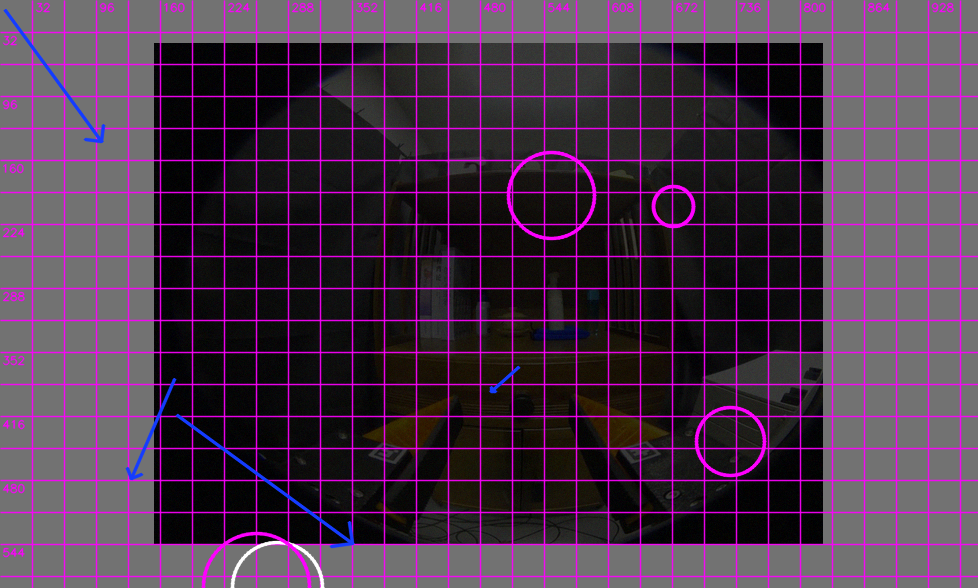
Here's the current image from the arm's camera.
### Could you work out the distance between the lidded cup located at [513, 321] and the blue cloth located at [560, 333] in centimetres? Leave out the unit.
12.5

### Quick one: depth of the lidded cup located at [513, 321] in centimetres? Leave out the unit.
57.2

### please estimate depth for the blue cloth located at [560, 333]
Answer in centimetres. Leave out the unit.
51.2

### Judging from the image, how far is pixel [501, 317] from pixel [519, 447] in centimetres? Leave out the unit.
36.3

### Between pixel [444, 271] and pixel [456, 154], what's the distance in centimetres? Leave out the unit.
131.9

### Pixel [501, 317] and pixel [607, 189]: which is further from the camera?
pixel [501, 317]

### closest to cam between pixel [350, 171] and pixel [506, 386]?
pixel [506, 386]

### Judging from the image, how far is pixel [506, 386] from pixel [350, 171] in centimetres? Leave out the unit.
132.7

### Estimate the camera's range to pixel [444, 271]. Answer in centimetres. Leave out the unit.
54.0

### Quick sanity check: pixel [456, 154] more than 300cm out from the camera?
no

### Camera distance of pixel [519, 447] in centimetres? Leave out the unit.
30.7

